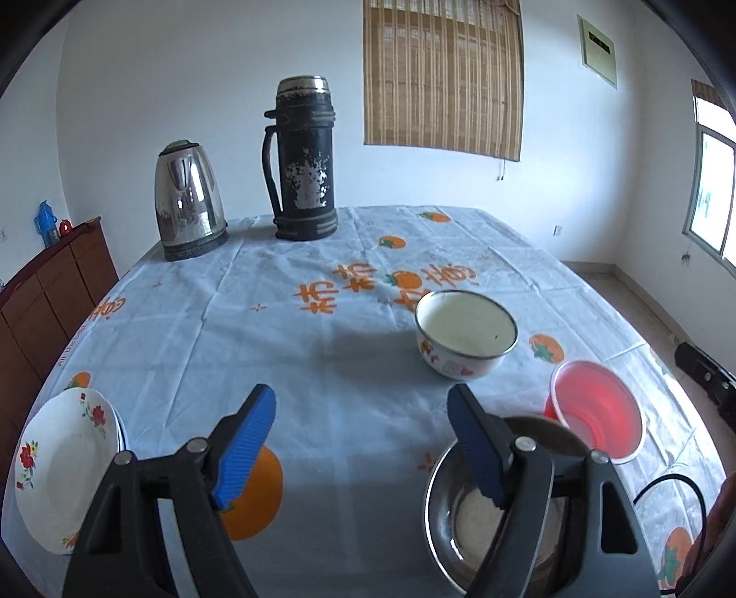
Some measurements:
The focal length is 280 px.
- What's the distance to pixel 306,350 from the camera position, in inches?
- It's roughly 12 in from the lens.
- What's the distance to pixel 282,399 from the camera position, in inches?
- It's roughly 10 in from the lens.
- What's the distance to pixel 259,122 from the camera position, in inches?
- It's roughly 53 in from the lens.
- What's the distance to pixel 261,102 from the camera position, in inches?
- It's roughly 50 in from the lens.
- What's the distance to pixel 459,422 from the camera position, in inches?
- It's roughly 4 in from the lens.
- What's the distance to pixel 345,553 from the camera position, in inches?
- It's roughly 5 in from the lens.
